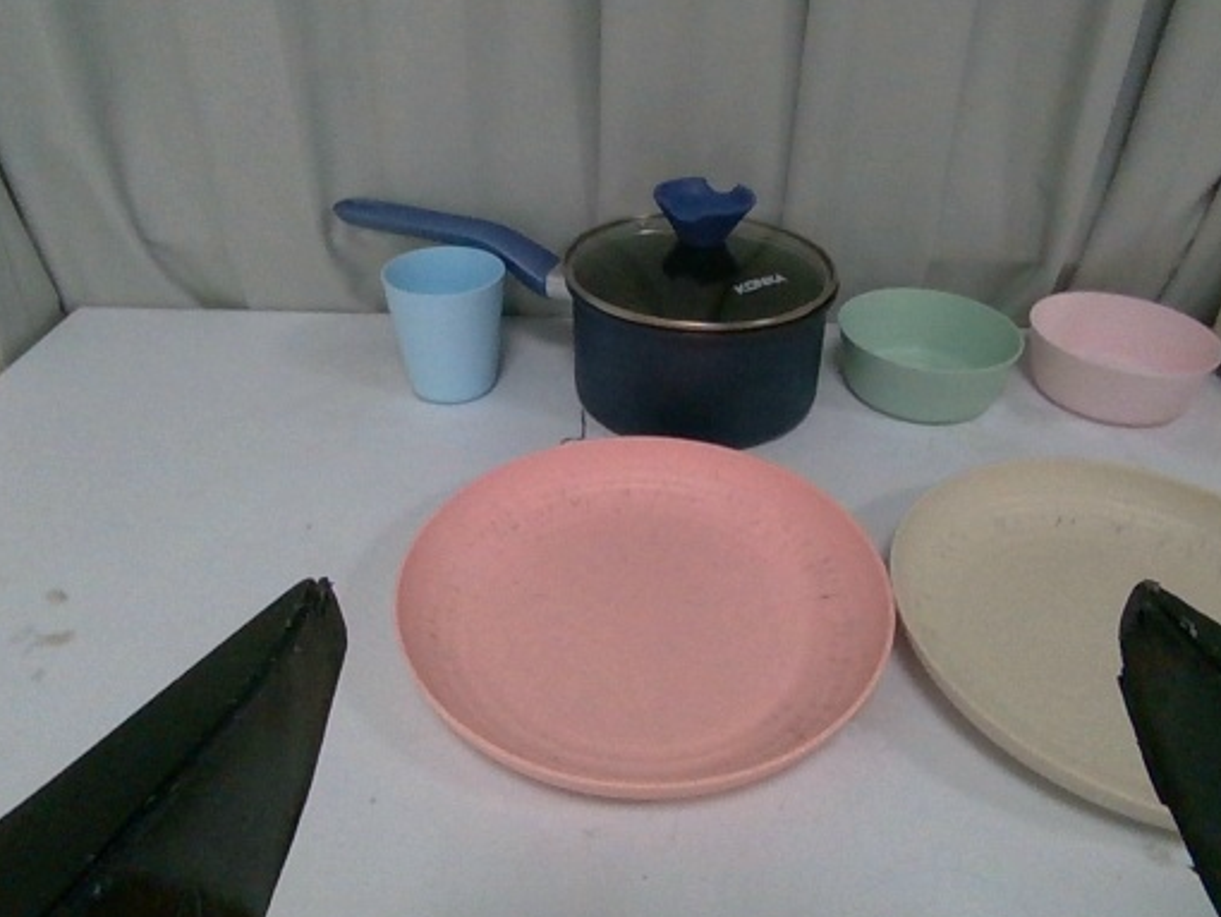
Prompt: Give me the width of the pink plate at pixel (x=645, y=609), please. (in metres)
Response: 0.219 m

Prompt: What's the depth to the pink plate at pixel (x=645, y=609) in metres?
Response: 0.461 m

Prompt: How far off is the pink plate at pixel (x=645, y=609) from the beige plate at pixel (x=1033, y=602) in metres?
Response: 0.188 m

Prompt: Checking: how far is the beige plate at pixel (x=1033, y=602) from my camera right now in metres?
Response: 0.461 m

